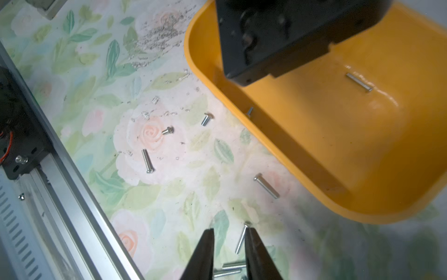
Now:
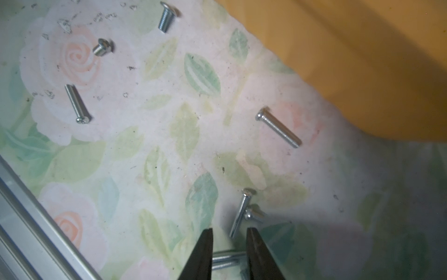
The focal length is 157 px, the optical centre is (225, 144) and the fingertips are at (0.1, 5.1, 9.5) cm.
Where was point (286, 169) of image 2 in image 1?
[270, 211]
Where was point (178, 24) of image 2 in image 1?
[212, 122]
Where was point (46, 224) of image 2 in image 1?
[112, 238]
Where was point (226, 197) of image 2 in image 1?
[234, 226]
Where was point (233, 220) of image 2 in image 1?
[238, 242]
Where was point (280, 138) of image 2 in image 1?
[267, 192]
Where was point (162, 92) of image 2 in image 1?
[199, 158]
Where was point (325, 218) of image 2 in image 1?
[294, 244]
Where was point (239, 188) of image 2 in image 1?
[242, 221]
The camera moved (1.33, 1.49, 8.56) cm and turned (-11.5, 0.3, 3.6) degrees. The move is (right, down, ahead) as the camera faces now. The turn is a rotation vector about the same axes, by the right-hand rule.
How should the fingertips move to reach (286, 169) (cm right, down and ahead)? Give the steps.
In image 1: (270, 211)
Lens distortion: small
With the camera's turn undone = (270, 211) rotated by (11.5, -0.3, -3.6) degrees = (269, 174)
Disparity in x = 269 − 286 = -17 px
Pixels from centre = 269 − 225 = 44 px
Depth = (focal length × move right − pixels from centre × move ahead) / disparity = (157 × 1.33 − 44 × 8.56) / (-17) = (208.81 − 376.64) / (-17) = -167.83 / (-17) = 9.9 cm
Right of the camera ≈ 3.8 cm
Down from the camera ≈ 1.4 cm
Offset = (right, down, depth) − fingertips = (3.8, 1.4, 9.9) − (0.1, 5.1, 9.5) = (3.7, -3.7, 0.4) cm
If I closed now, would that point be between the fingertips? no
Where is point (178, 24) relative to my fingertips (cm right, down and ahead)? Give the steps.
In image 1: (212, 122)
Lens distortion: small, but non-square pixels can throw off triangulation
Depth ≈ 11.8 cm
Right of the camera ≈ -3.6 cm
Down from the camera ≈ -8.4 cm
Offset = (right, down, depth) − fingertips = (-3.6, -8.4, 11.8) − (0.1, 5.1, 9.5) = (-3.7, -13.5, 2.3) cm
If I closed now, would that point be between the fingertips? no
